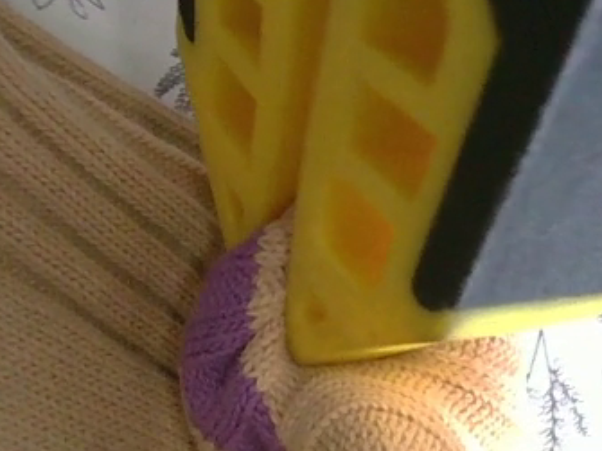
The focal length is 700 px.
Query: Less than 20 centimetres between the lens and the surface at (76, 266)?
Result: Yes
